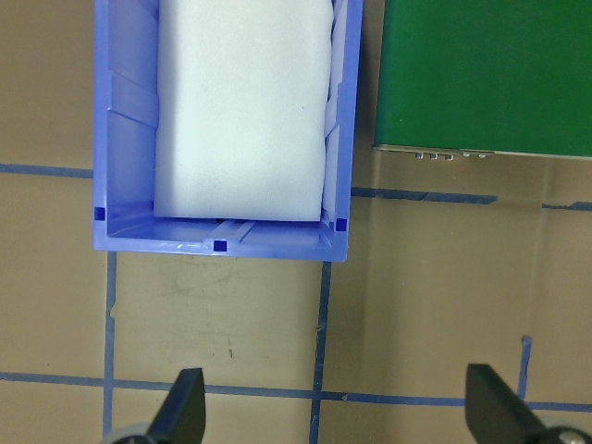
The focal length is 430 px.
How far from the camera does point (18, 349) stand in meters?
0.486

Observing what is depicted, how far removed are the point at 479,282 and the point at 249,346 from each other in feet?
0.884

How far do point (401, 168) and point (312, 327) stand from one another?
0.204 m

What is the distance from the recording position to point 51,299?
481 mm

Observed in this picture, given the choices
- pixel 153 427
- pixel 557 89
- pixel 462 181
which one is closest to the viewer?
pixel 153 427

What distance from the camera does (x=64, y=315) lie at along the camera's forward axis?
1.583ft

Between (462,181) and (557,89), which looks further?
(462,181)

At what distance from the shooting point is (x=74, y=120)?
1.511 ft

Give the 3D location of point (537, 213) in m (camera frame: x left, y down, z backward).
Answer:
(-0.263, -0.010, -0.472)

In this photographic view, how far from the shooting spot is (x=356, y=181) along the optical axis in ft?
1.535

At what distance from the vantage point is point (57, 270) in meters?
0.477

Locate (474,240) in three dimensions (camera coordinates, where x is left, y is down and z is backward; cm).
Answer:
(-19.4, 2.0, -47.5)

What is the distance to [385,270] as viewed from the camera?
478mm

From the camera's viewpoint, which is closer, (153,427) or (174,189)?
(153,427)

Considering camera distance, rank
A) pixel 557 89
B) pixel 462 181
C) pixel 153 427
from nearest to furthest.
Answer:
pixel 153 427, pixel 557 89, pixel 462 181

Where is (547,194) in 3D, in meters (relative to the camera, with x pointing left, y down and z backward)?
(-0.272, -0.030, -0.470)

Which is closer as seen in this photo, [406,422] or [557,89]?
[557,89]

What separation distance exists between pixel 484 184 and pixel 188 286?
13.62 inches

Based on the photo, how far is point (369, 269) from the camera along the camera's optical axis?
478 mm

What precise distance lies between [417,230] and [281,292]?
0.166 meters

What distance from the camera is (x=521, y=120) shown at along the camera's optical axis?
401 millimetres

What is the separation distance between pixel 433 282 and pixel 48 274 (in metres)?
0.431

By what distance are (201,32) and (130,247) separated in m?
0.225
